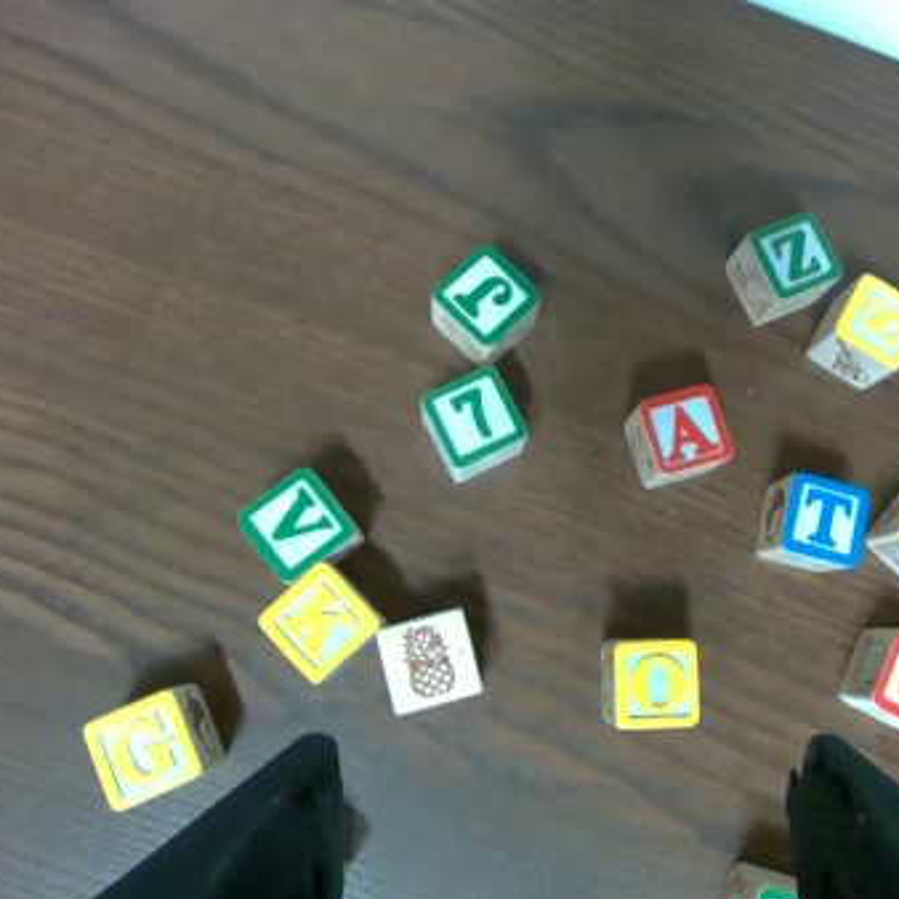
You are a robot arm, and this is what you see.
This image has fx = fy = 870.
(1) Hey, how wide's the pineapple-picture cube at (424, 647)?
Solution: 2.9 centimeters
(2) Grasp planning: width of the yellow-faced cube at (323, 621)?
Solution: 3.1 centimeters
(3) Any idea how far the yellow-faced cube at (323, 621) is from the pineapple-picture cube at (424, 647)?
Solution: 3.5 centimeters
